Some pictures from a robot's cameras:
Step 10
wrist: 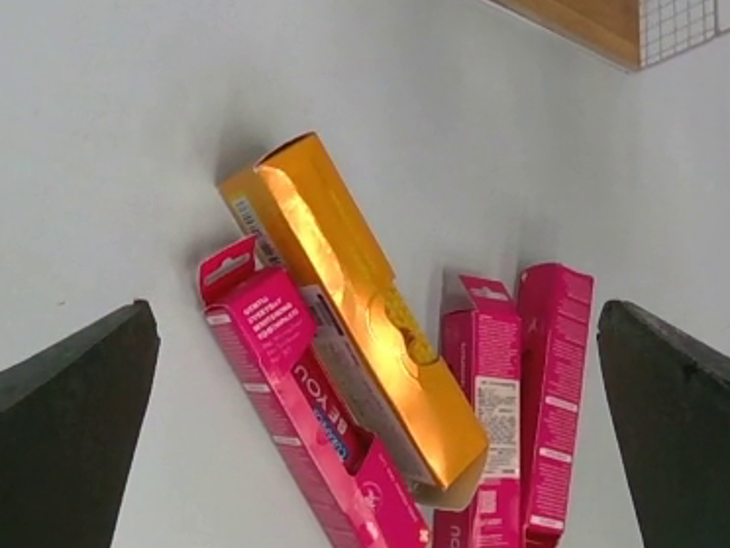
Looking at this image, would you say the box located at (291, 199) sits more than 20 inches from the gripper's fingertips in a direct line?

no

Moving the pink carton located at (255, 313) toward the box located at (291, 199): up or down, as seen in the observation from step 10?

up

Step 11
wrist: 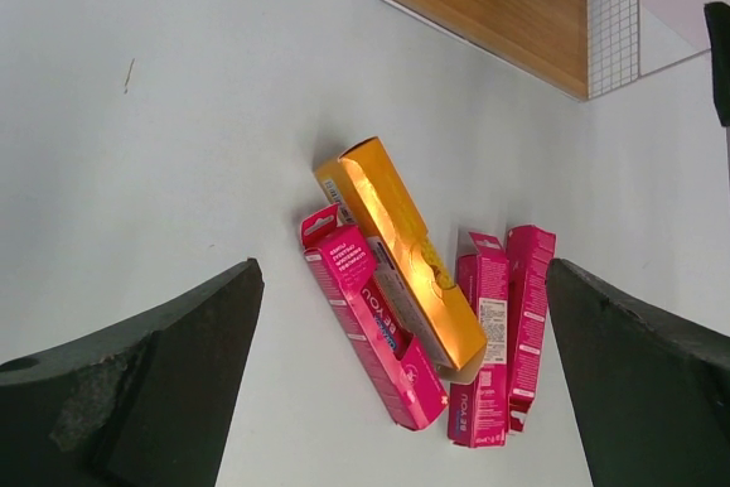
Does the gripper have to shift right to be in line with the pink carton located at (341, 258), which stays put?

no

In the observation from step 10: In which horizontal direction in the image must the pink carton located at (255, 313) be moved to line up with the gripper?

right

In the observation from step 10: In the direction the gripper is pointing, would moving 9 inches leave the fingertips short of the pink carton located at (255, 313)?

no

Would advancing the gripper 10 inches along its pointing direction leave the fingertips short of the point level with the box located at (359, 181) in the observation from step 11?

no

